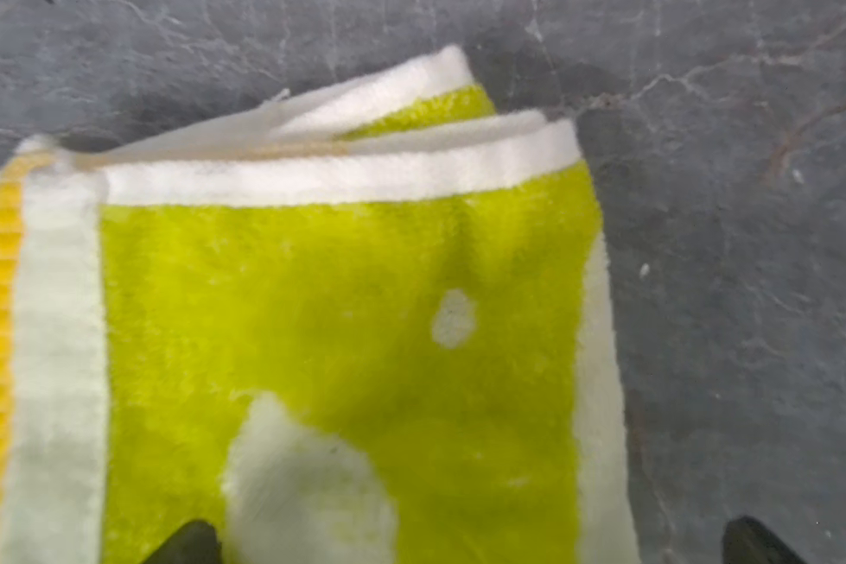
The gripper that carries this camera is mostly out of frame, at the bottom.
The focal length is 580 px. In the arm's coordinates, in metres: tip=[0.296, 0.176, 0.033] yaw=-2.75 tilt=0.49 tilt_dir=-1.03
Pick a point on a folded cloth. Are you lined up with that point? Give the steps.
Folded cloth: at (346, 320)
Going straight down, the gripper lands at: (481, 535)
Error right in the picture ~ -0.023 m
Error up in the picture ~ 0.033 m
Picture right, in the arm's axes = (cos(yaw), sin(yaw)) = (cos(-2.75), sin(-2.75)) = (-0.924, -0.382)
Picture up, in the arm's axes = (-sin(yaw), cos(yaw)) = (0.382, -0.924)
Move = error right * picture right + error up * picture up = -0.023 * (-0.924, -0.382) + 0.033 * (0.382, -0.924) = (0.034, -0.022) m
Goal = tip + move = (0.296, 0.176) + (0.034, -0.022) = (0.330, 0.154) m
Distance to move = sqrt(0.034**2 + (-0.022)**2) = 0.040 m
Lined up (within 0.02 m)? 0.040 >= 0.02, so no
